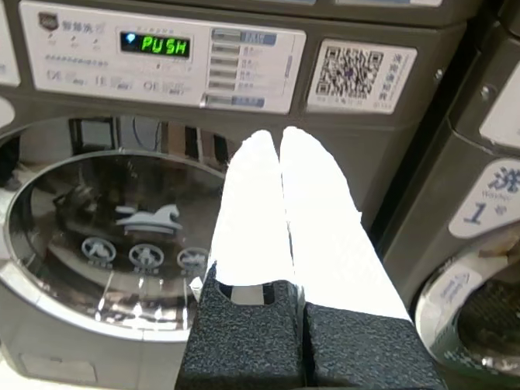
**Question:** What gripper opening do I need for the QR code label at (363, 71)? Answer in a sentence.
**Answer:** It's about 10.0 cm across.

